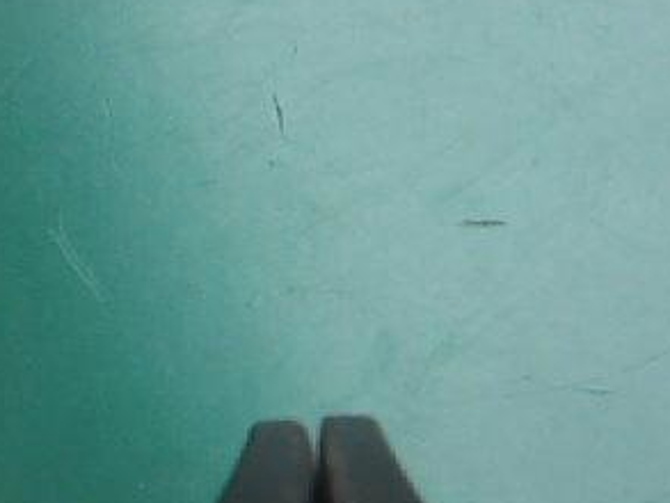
Q: What's the depth to the surface at column 209, row 478? [inches] Just the number.
A: 9.0
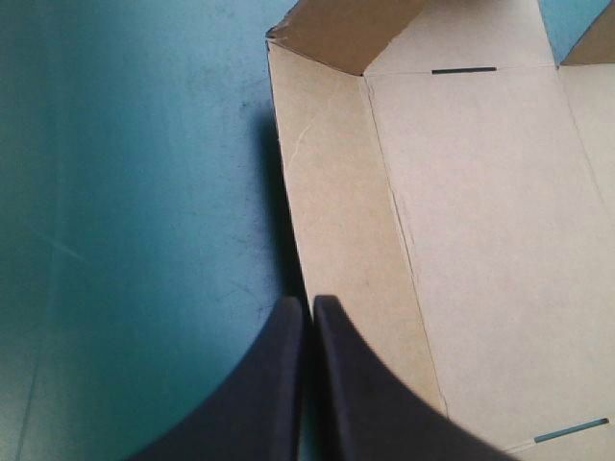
Q: What's the depth to the surface at column 152, row 344? [inches] Just the number.
A: 11.6
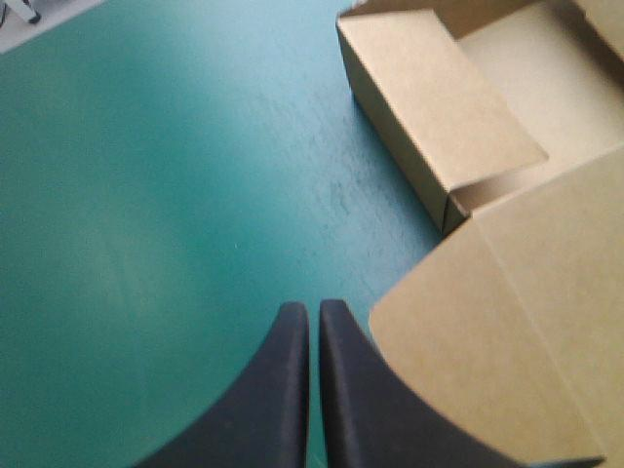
Q: What's the depth to the surface at column 150, row 71? [inches] Just the number.
A: 22.1
